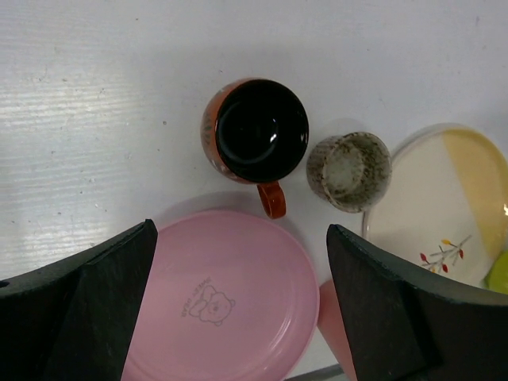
<question>Relative to the gripper's fingertips, what are the x, y and z of the dark red-orange mug? Camera axes x right, y up, z forward; units centimeters.</question>
<answer>0.8, 7.4, 11.2</answer>
